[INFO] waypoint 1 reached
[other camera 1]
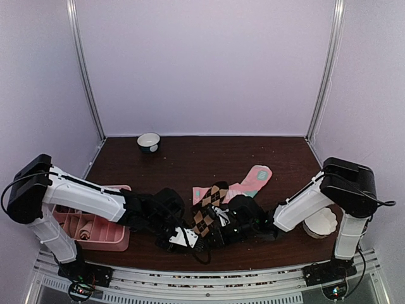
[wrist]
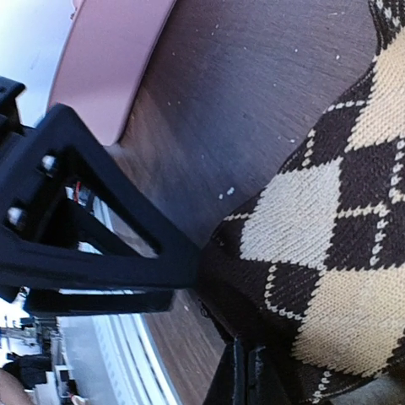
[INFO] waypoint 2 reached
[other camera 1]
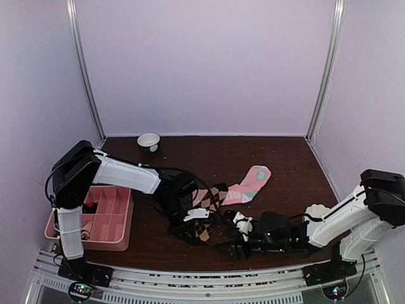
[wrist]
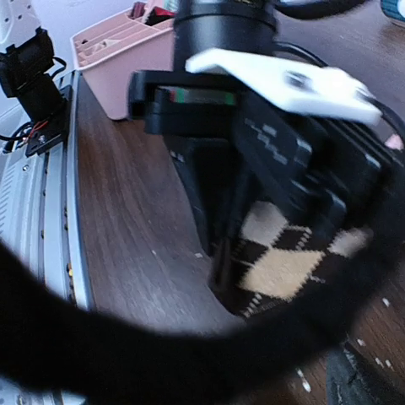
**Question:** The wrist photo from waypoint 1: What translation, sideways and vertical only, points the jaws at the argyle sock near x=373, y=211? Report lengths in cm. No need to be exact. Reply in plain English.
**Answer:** The alignment correction needed for the argyle sock near x=373, y=211 in the gripper frame is 3 cm to the right and 6 cm up.

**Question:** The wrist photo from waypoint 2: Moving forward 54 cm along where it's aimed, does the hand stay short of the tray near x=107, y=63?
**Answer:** nope

